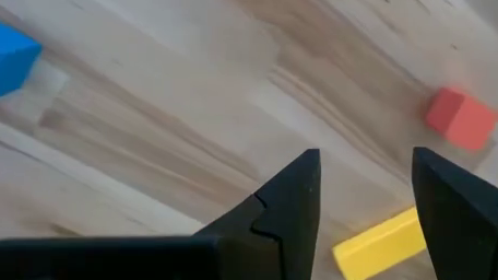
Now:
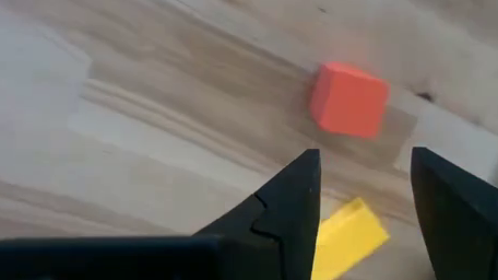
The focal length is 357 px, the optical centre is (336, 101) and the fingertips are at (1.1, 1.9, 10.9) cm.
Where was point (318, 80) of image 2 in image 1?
[437, 98]
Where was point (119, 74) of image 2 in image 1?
[297, 65]
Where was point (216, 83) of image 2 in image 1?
[363, 86]
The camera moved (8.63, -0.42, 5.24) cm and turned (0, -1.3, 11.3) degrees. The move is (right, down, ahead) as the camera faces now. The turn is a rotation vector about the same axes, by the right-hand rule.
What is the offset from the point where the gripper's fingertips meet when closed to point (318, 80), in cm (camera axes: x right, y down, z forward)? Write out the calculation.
In image 1: (437, 98)
Lens distortion: small
With the camera's turn undone = (437, 98) rotated by (0, 1.3, -11.3) degrees = (443, 77)
Parallax in x = 443 - 318 = 125 px
Pixels from centre = 443 - 336 = 107 px
Depth = (focal length · move right - pixels from centre · move ahead) / parallax = (357 · 8.63 - 107 · 5.24) / 125 = (3080.91 - 560.68) / 125 = 2520.23 / 125 = 20.2 cm
Right of the camera = (x - centre x) · depth / focal length = (318 - 336) · 20.2 / 357 = -1.0 cm
Down from the camera = (y - centre y) · depth / focal length = (80 - 101) · 20.2 / 357 = -1.2 cm
From the fingertips = (right, down, depth) - fingertips = (-1.0, -1.2, 20.2) - (1.1, 1.9, 10.9) = (-2.1, -3.1, 9.3) cm
Is that point where the fingertips would close? no
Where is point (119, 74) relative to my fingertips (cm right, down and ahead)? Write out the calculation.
In image 1: (297, 65)
Lens distortion: small
With the camera's turn undone = (297, 65) rotated by (0, 1.3, -11.3) degrees = (299, 73)
Parallax in x = 299 - 119 = 180 px
Pixels from centre = 299 - 336 = -37 px
Depth = (focal length · move right - pixels from centre · move ahead) / parallax = (357 · 8.63 - (-37) · 5.24) / 180 = (3080.91 - (-193.88)) / 180 = 3274.79 / 180 = 18.2 cm
Right of the camera = (x - centre x) · depth / focal length = (119 - 336) · 18.2 / 357 = -11.1 cm
Down from the camera = (y - centre y) · depth / focal length = (74 - 101) · 18.2 / 357 = -1.4 cm
From the fingertips = (right, down, depth) - fingertips = (-11.1, -1.4, 18.2) - (1.1, 1.9, 10.9) = (-12.2, -3.3, 7.3) cm
Is that point where the fingertips would close? no
